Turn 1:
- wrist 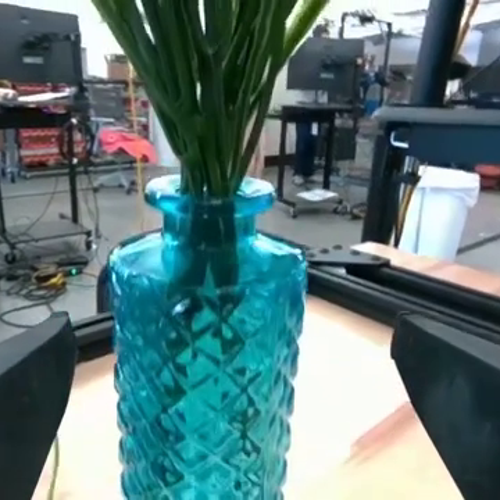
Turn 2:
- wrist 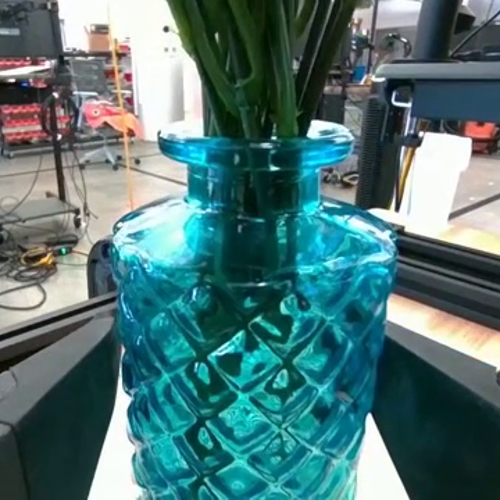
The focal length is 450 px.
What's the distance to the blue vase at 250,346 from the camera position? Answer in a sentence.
That's 82 mm.
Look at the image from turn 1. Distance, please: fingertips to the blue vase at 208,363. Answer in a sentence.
It's 13 mm.
